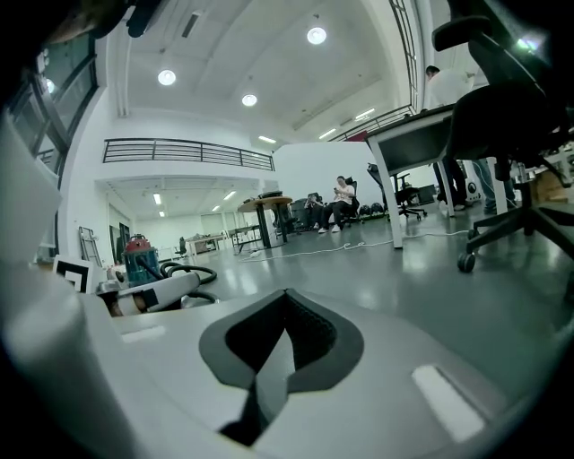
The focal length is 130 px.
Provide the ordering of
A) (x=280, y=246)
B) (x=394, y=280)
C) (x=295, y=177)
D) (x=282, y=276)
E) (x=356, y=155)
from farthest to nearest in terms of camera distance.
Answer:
(x=295, y=177) → (x=356, y=155) → (x=280, y=246) → (x=282, y=276) → (x=394, y=280)

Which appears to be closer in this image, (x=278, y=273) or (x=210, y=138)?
(x=278, y=273)

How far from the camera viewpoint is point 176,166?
3.009 m

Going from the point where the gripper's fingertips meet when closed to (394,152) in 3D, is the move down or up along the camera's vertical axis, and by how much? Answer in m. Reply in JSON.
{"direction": "up", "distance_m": 0.635}

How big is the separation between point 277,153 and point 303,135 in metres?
3.733

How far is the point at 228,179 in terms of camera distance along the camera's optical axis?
431.1 cm

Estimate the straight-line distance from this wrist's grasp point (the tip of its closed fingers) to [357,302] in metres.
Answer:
0.400

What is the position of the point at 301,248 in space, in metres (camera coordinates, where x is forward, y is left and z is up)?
(1.483, -0.160, -0.267)

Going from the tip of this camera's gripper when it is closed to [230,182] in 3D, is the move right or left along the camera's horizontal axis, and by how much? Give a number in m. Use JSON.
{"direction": "left", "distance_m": 2.038}

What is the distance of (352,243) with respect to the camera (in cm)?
115.7

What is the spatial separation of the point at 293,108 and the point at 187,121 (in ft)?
15.478

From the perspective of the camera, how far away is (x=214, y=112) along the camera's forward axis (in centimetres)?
437.1

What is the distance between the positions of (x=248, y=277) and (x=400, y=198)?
2268 mm

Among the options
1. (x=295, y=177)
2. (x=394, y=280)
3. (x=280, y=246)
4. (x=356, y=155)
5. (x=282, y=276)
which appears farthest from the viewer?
(x=295, y=177)

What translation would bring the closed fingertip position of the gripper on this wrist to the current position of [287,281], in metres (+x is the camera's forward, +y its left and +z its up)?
(0.565, -0.007, -0.245)

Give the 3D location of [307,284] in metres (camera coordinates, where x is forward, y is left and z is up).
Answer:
(0.597, -0.092, -0.280)

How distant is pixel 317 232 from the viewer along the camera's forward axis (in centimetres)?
295.9

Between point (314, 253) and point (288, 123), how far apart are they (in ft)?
25.493

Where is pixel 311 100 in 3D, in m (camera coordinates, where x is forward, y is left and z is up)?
(5.007, -1.141, 5.827)

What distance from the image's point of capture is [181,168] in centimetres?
311.2

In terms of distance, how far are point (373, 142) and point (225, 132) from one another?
574.0 centimetres

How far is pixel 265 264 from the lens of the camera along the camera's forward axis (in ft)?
3.672

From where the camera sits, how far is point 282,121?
6.170 m

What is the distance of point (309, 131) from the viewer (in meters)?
7.200

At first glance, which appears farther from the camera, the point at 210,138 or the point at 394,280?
the point at 210,138

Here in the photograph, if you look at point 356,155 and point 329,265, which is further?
point 356,155

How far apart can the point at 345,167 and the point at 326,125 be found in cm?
526.0
